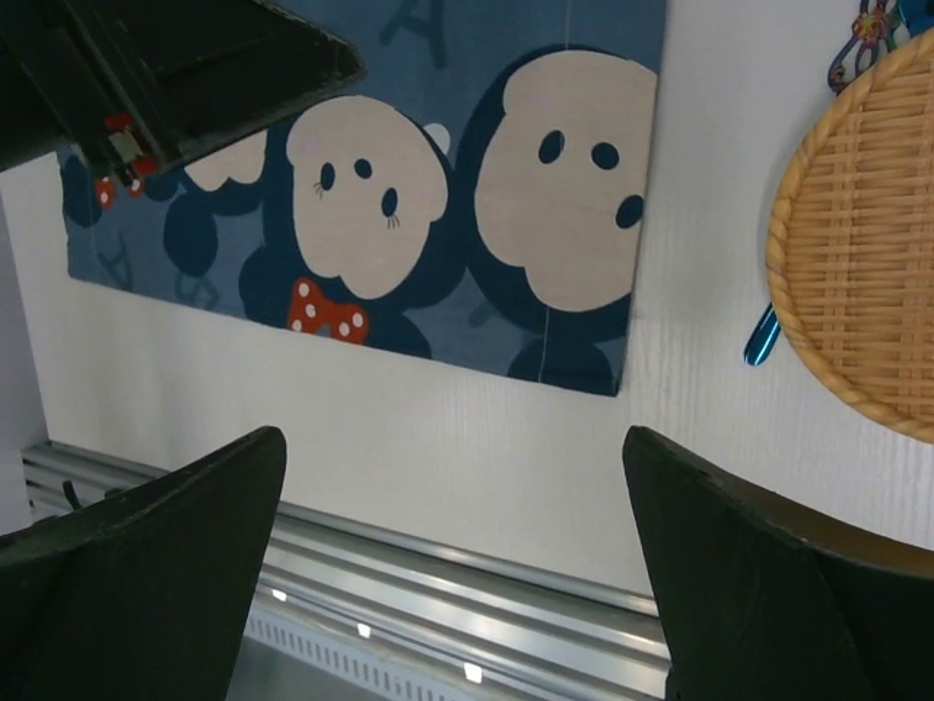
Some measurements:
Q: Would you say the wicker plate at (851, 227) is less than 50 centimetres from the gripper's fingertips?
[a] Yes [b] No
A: a
